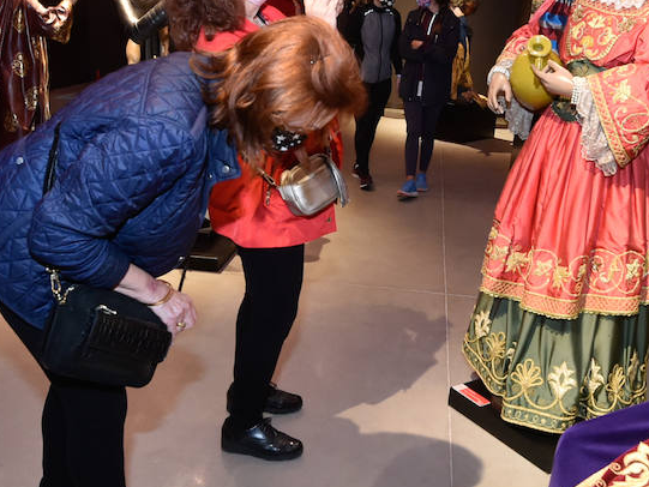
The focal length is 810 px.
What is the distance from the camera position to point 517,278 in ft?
8.46

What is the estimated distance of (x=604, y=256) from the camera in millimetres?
2441

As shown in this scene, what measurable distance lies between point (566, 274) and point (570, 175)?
305mm

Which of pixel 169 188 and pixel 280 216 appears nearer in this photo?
pixel 169 188

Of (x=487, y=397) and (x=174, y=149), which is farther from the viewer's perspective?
(x=487, y=397)

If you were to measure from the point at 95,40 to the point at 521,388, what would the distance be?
9.25 m

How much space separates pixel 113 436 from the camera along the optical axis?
1.93m

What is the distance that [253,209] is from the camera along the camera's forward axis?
240 cm

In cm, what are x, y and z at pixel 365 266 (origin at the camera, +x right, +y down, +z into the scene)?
(25, 14, 465)

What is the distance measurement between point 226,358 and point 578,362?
5.03 ft

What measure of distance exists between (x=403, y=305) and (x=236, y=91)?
268 centimetres

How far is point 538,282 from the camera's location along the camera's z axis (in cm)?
251

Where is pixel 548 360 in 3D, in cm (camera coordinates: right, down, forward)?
(75, 39, 261)

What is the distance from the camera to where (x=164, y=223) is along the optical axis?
1.74 m

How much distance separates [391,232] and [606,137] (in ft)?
10.1

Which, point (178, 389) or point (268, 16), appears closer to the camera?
point (268, 16)

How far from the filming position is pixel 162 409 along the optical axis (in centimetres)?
303

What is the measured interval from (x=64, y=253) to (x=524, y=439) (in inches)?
71.3

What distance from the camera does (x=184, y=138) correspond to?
159cm

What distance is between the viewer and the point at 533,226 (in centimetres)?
254

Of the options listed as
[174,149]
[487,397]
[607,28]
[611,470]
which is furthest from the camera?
[487,397]

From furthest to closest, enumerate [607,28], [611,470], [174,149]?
[607,28] → [174,149] → [611,470]

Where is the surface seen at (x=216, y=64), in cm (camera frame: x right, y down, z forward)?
(-21, -36, 166)
